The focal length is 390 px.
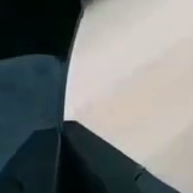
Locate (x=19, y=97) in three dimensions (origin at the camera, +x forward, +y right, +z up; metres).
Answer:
(0.126, -0.025, 0.000)

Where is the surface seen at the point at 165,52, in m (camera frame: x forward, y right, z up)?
(0.284, 0.046, 0.031)

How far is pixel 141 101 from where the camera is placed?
0.881ft

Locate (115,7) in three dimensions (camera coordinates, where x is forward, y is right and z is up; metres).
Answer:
(0.295, 0.013, 0.066)

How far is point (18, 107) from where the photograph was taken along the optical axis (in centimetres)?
12.6

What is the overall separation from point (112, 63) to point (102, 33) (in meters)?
0.025

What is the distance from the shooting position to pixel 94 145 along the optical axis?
0.298 ft

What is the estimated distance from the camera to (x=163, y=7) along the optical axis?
0.298 m

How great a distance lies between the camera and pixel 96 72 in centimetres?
27.4

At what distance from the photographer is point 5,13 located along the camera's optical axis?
0.124m

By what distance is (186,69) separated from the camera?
28.0cm

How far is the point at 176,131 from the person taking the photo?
0.263m

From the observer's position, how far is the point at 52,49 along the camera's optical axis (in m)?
0.130
